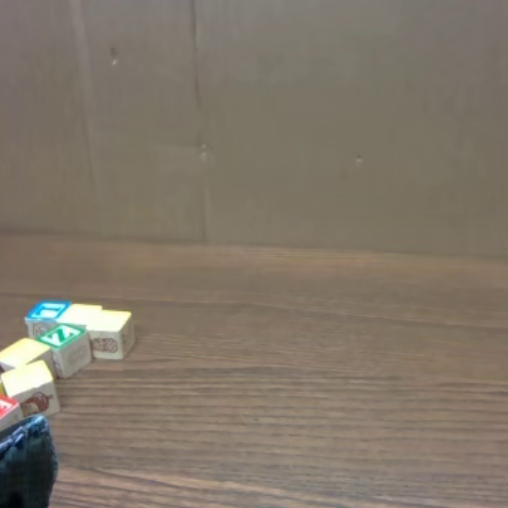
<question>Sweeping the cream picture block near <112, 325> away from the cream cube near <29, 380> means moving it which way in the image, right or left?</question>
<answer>right</answer>
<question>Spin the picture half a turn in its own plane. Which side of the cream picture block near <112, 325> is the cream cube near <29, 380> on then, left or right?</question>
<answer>right</answer>
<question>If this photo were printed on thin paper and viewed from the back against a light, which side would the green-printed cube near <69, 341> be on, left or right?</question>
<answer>right</answer>
